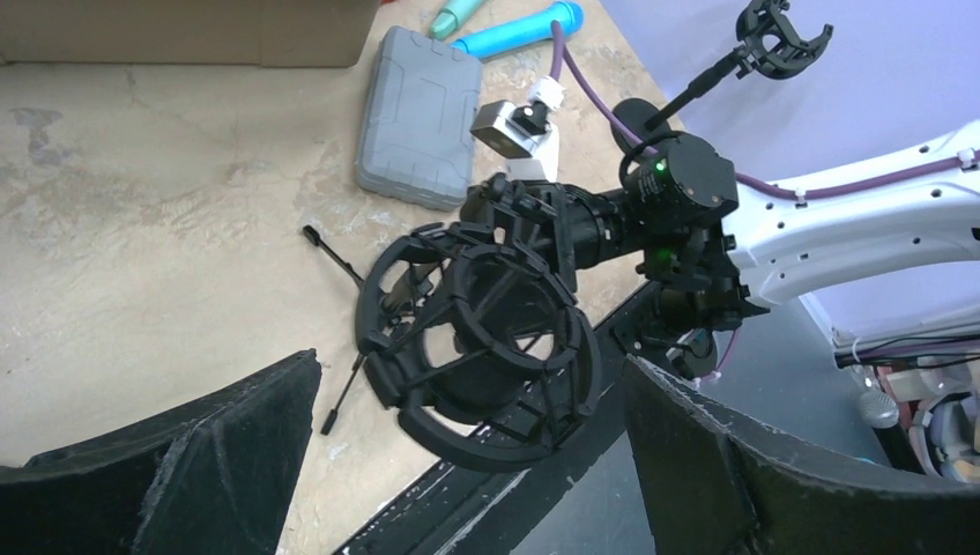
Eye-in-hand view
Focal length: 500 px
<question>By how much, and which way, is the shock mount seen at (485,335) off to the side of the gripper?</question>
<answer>Right 0.4 cm</answer>
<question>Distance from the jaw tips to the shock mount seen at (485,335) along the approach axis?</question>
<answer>1.0 cm</answer>
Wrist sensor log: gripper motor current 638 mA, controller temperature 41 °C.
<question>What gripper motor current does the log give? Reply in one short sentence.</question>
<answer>The gripper motor current is 638 mA.</answer>
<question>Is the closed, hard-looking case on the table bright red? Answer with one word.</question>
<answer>No</answer>
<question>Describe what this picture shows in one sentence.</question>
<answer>A black cage-like mount sits between two dark gripper fingers above a worn beige tabletop, with a grey case, a blue microphone-shaped object and a white robot arm nearby.</answer>
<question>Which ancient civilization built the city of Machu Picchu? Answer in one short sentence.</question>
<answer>The Inca built Machu Picchu.</answer>
